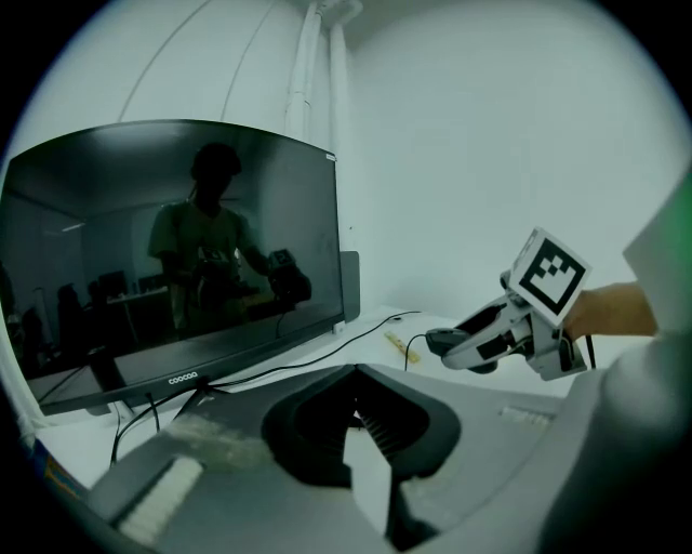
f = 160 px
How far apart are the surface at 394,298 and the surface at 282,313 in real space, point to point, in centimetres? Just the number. 54.9
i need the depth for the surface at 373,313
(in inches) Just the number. 25.7
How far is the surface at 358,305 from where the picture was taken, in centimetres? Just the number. 57.0
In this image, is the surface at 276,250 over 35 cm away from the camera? No.
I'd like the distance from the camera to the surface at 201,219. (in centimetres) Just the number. 15.7
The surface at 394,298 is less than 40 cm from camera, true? No.
